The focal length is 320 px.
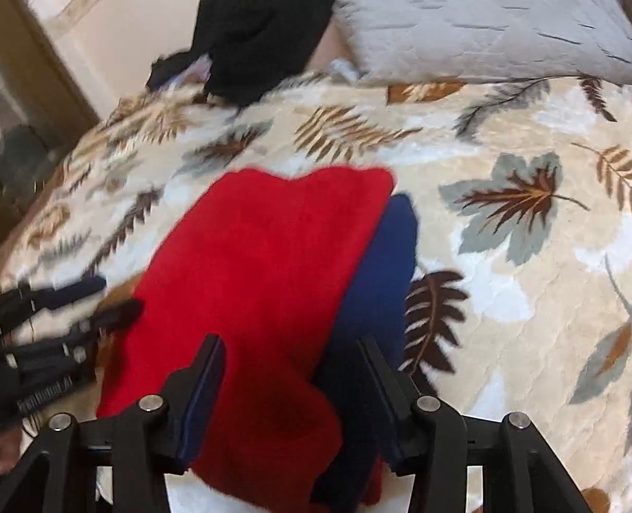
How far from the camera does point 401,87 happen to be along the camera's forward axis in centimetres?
41.6

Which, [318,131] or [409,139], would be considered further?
[318,131]

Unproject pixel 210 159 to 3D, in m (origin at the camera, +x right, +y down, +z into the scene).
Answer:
(-0.153, -0.143, 0.437)

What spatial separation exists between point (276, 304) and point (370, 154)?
0.796ft

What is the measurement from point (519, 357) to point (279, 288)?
6.39 inches

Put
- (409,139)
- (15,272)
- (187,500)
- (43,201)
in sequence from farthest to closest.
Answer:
(43,201) → (15,272) → (409,139) → (187,500)

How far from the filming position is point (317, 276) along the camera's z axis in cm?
17.7

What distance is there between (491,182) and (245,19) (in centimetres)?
56.6

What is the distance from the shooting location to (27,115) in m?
0.762

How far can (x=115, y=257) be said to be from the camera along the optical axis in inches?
13.80

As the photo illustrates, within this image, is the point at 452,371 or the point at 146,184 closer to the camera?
the point at 452,371

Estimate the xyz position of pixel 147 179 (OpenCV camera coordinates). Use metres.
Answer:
(-0.272, -0.127, 0.460)

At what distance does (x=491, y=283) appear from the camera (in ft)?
0.710

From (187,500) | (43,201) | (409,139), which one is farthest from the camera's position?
(43,201)

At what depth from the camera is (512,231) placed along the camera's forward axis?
0.239 meters

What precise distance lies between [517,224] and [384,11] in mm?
362

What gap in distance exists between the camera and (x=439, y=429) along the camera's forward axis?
0.064 metres

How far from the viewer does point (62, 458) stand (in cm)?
4.4

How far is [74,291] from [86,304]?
153mm

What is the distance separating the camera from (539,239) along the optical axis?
0.735ft

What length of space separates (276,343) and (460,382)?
0.118 meters

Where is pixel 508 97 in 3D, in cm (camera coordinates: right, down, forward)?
(27.6, -22.1, 35.1)

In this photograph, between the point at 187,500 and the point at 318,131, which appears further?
the point at 318,131
